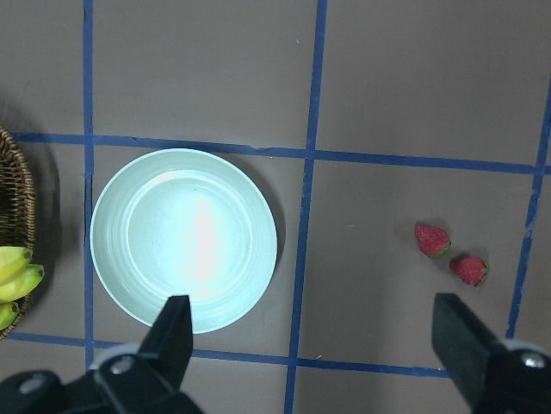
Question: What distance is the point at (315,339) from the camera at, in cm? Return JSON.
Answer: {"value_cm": 45.7}

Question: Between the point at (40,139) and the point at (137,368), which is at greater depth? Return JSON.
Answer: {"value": "point at (40,139)"}

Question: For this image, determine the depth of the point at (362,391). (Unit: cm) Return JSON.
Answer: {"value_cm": 46.4}

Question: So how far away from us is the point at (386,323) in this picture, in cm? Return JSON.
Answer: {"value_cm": 45.0}

